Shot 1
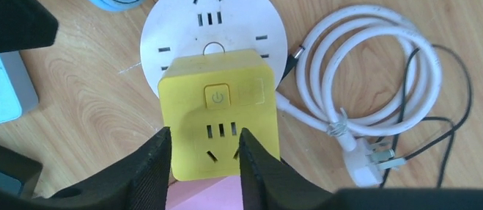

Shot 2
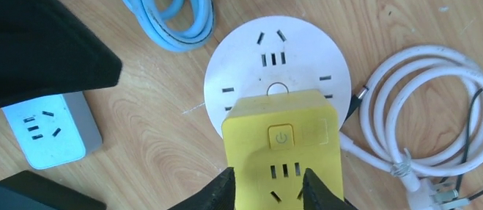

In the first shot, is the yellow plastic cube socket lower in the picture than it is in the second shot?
No

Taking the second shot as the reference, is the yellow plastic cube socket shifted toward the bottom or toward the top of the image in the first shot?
Toward the top

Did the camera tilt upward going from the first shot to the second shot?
Yes

